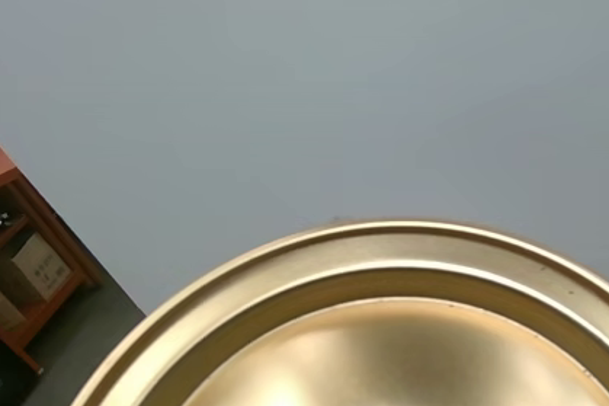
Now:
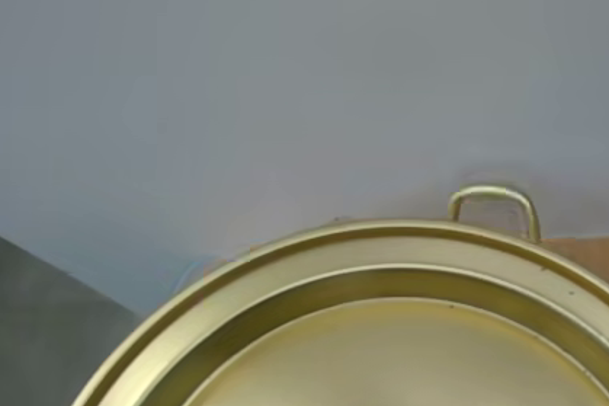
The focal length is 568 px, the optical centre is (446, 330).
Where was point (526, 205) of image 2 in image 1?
out of view
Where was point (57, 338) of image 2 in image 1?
out of view
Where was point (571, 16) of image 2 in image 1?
hidden
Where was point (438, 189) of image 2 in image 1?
hidden
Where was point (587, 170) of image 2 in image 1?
hidden
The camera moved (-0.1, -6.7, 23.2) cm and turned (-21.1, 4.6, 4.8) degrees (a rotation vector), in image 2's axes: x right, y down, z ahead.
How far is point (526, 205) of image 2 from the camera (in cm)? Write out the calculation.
Match in image 1: out of view, so can't triangulate
Depth ~ 30.7 cm
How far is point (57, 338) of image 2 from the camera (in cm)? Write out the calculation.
Match in image 1: out of view, so can't triangulate
Depth ~ 137.7 cm
